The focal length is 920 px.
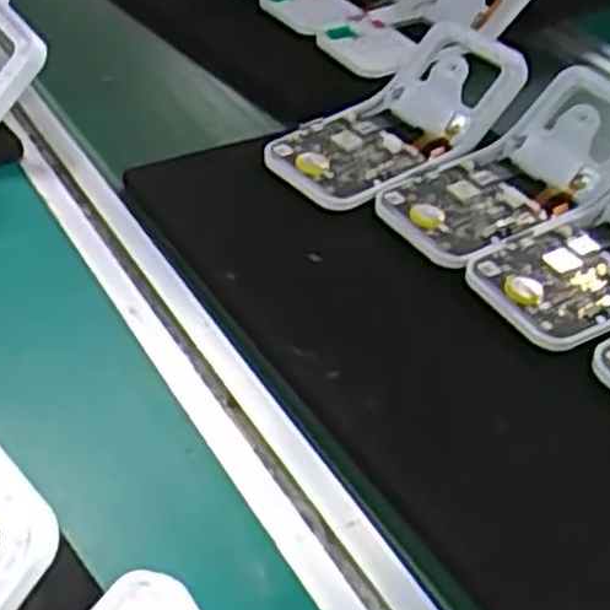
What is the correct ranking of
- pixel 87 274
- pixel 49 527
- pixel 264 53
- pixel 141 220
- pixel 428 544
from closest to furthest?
pixel 49 527, pixel 428 544, pixel 87 274, pixel 141 220, pixel 264 53

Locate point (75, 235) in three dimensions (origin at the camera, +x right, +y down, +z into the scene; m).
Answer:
(-0.127, -0.039, 0.501)

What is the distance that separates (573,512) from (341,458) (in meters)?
0.099

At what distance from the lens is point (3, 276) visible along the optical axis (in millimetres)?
474

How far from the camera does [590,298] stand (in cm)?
48.3

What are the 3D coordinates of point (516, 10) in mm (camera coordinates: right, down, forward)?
(164, -229, 708)

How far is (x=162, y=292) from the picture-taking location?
473 mm

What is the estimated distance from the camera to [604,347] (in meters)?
0.461

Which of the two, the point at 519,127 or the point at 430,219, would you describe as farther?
the point at 519,127

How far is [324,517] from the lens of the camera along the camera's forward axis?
391 mm

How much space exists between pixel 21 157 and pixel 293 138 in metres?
0.168

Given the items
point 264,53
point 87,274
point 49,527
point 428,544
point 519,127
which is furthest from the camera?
point 264,53

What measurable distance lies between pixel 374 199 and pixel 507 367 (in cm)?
13.7

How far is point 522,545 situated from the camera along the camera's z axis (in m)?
0.381

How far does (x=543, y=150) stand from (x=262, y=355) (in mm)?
242

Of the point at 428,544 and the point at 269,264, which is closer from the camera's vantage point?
the point at 428,544

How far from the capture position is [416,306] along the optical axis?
1.581 feet

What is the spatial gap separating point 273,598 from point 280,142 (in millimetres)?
289

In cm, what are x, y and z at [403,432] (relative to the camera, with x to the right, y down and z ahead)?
(4.4, 5.7, 41.7)

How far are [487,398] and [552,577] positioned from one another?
3.62 inches

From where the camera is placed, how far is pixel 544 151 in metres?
0.570

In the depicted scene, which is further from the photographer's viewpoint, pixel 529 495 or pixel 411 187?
pixel 411 187

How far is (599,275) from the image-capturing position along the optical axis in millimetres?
497
